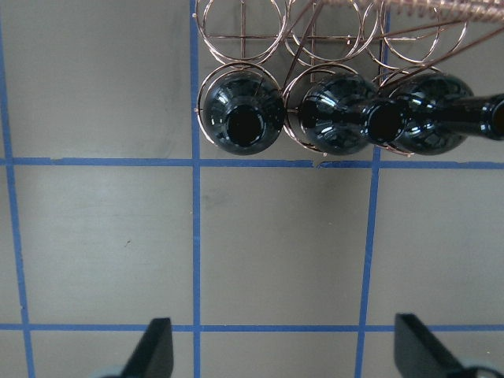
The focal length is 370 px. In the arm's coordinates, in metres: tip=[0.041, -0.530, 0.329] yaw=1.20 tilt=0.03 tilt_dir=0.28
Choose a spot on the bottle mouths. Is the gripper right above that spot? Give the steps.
Bottle mouths: at (246, 126)
Where the gripper would land: (259, 199)
Gap right in the picture ~ -0.013 m
Gap up in the picture ~ 0.087 m
Picture right, in the arm's axes = (cos(yaw), sin(yaw)) = (cos(1.20), sin(1.20)) = (0.362, 0.932)
Picture up, in the arm's axes = (-sin(yaw), cos(yaw)) = (-0.932, 0.362)
Move = gap right * picture right + gap up * picture up = -0.013 * (0.362, 0.932) + 0.087 * (-0.932, 0.362) = (-0.086, 0.019) m
Goal = tip + move = (0.041, -0.530) + (-0.086, 0.019) = (-0.045, -0.511) m
Length of the move = sqrt((-0.086)**2 + 0.019**2) = 0.088 m
Lined up (within 0.02 m)? 0.088 >= 0.02, so no
